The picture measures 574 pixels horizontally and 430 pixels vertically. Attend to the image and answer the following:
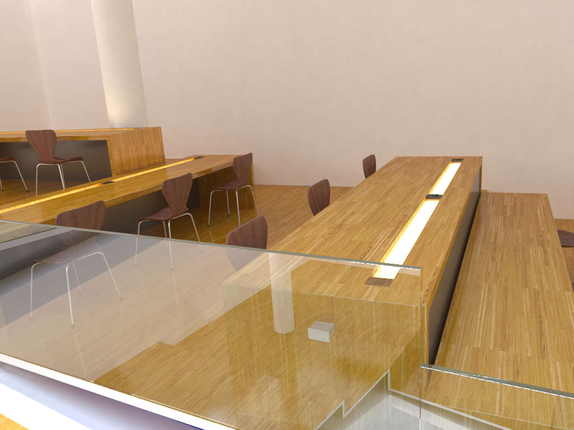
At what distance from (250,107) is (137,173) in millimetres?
2468

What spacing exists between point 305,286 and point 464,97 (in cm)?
470

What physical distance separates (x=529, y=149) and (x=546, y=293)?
3655 mm

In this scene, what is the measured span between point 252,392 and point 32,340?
133cm

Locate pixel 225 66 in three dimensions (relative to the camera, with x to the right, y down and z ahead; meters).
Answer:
(-0.83, -2.02, 6.74)

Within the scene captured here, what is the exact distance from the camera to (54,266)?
2286 millimetres

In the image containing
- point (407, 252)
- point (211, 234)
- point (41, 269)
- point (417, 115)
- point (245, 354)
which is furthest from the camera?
point (417, 115)

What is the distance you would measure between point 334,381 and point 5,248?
176 centimetres

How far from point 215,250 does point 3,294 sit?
1440 millimetres

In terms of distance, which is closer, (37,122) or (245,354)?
(245,354)

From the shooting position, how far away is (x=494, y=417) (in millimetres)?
1454

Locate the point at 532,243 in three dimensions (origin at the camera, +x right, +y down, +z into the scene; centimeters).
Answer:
(150, 17, 303)

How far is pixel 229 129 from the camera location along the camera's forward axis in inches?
274

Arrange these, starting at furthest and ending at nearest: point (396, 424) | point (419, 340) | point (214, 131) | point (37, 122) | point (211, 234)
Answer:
point (37, 122), point (214, 131), point (211, 234), point (396, 424), point (419, 340)

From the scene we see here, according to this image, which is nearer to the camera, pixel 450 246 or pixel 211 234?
pixel 450 246

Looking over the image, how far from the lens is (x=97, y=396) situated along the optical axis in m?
2.63

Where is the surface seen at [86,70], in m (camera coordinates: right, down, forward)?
(-3.12, -2.24, 7.72)

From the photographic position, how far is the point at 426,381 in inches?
60.2

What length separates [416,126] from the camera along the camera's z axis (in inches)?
233

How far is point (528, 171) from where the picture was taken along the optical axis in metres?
5.56

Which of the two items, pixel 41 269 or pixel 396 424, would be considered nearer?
pixel 396 424

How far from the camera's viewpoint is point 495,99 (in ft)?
18.1

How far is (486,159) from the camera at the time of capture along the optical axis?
5.71 meters
